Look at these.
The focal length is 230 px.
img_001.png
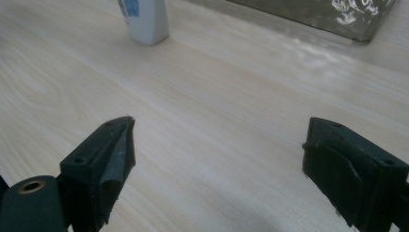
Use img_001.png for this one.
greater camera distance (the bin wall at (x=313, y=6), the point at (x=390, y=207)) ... The bin wall at (x=313, y=6)
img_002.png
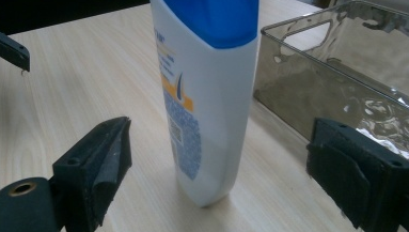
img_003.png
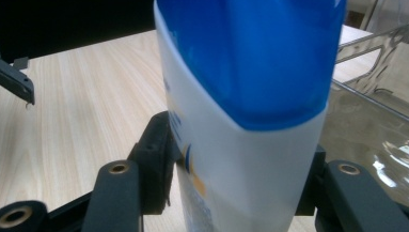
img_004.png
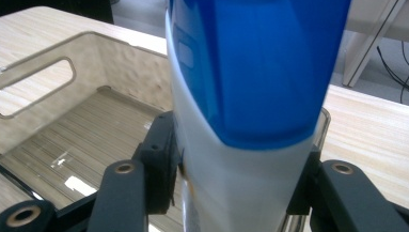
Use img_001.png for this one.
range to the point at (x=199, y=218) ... 0.14 m
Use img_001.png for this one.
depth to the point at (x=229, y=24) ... 0.26 m
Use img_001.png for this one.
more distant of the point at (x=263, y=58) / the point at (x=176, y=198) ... The point at (x=263, y=58)
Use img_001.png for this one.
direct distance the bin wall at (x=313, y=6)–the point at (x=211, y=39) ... 0.10 m
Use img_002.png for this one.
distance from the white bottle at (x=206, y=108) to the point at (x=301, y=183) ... 0.13 m
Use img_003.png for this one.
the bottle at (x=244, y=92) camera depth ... 0.04 m
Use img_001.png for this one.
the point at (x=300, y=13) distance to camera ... 0.24 m
